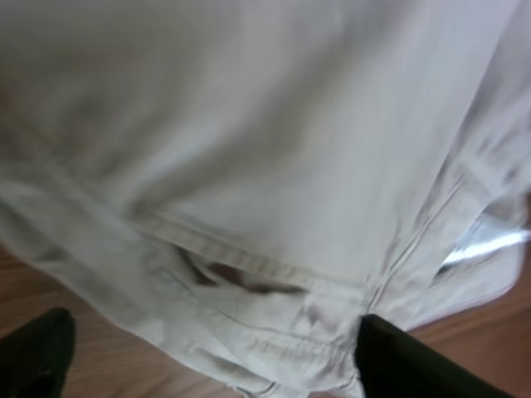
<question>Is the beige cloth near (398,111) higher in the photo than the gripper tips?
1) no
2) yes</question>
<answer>2</answer>
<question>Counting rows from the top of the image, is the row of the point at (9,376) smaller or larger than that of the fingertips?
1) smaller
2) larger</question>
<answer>2</answer>
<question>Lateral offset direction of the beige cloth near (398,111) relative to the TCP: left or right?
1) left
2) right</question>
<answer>2</answer>
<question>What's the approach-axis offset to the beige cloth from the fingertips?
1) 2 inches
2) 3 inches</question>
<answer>2</answer>
